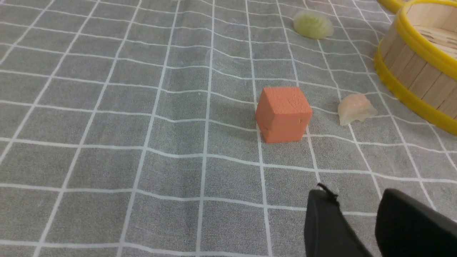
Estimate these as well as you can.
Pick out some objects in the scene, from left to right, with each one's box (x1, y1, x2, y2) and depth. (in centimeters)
- orange cube: [255, 86, 312, 143]; 26.3 cm
- pale green object: [293, 10, 334, 39]; 43.5 cm
- pale pink shell: [338, 94, 377, 126]; 33.0 cm
- yellow-rimmed wooden basket: [374, 0, 457, 135]; 34.6 cm

